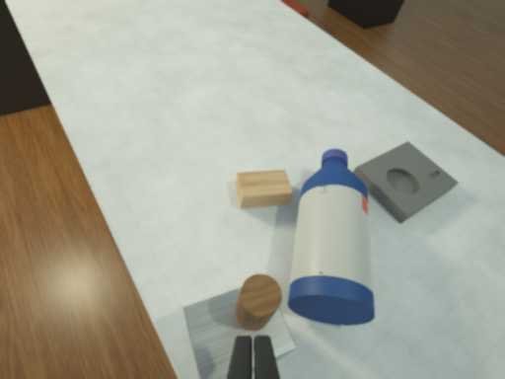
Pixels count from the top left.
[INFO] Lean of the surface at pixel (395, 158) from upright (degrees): 90°
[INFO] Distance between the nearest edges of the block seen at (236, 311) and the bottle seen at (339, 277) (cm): 1.9 cm
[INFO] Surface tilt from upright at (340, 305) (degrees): 0°
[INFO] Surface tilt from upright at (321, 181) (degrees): 50°
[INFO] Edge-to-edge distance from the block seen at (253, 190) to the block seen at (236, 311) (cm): 10.1 cm
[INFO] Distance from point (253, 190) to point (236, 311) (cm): 14.6 cm
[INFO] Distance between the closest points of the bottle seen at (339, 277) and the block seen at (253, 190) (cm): 0.8 cm
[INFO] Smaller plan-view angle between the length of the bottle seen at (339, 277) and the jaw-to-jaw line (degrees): 78°
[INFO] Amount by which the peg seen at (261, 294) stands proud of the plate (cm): 3.7 cm
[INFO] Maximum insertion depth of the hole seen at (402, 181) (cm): 0.8 cm
